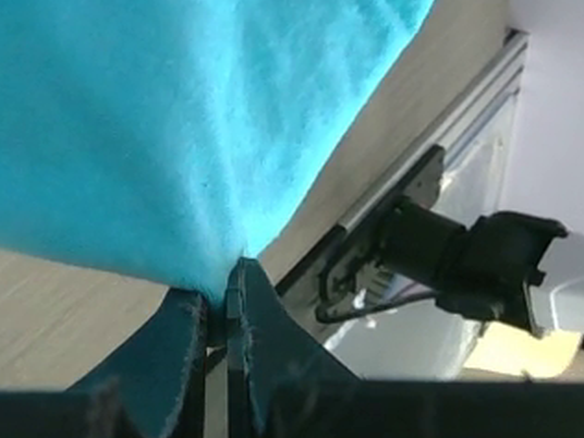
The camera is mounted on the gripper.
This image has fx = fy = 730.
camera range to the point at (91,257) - 5.7in
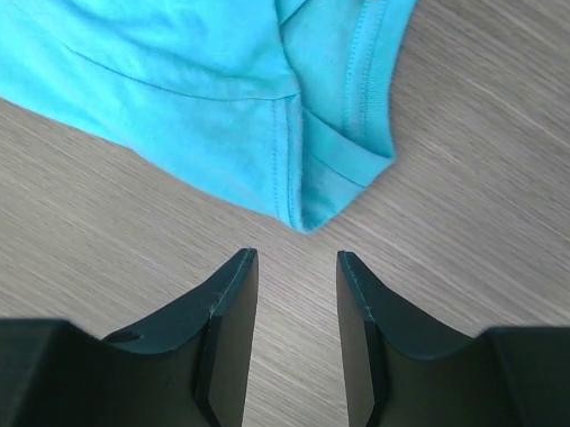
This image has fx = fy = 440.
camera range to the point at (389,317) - 3.4in
